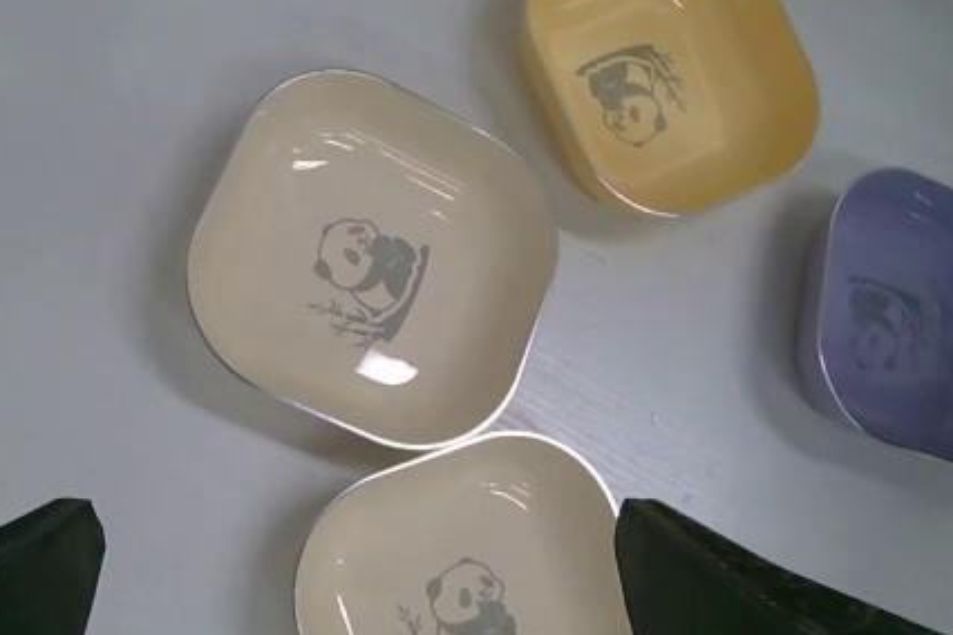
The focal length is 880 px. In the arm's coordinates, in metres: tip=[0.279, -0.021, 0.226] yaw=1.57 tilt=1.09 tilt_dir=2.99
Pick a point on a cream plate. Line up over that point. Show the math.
Cream plate: at (374, 251)
Where the gripper would land: (226, 551)
Gap right in the picture ≈ 0.060 m
Gap up in the picture ≈ 0.129 m
Picture right, in the arm's axes = (cos(yaw), sin(yaw)) = (cos(1.57), sin(1.57)) = (0.001, 1.000)
Picture up, in the arm's axes = (-sin(yaw), cos(yaw)) = (-1.000, 0.001)
Move = gap right · picture right + gap up · picture up = 0.060 · (0.001, 1.000) + 0.129 · (-1.000, 0.001) = (-0.129, 0.060) m
Goal = tip + move = (0.279, -0.021) + (-0.129, 0.060) = (0.150, 0.039) m
Distance to move = √((-0.129)² + 0.060²) = 0.142 m
Already lined up (within 0.02 m)? 0.142 ≥ 0.02, so no
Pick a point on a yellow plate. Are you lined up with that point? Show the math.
Yellow plate: at (667, 68)
Where the gripper would land: (226, 551)
Gap right in the picture ≈ 0.212 m
Gap up in the picture ≈ 0.241 m
Picture right, in the arm's axes = (cos(yaw), sin(yaw)) = (cos(1.57), sin(1.57)) = (0.001, 1.000)
Picture up, in the arm's axes = (-sin(yaw), cos(yaw)) = (-1.000, 0.001)
Move = gap right · picture right + gap up · picture up = 0.212 · (0.001, 1.000) + 0.241 · (-1.000, 0.001) = (-0.241, 0.212) m
Goal = tip + move = (0.279, -0.021) + (-0.241, 0.212) = (0.038, 0.191) m
Distance to move = √((-0.241)² + 0.212²) = 0.321 m
Lined up (within 0.02 m)? 0.321 ≥ 0.02, so no
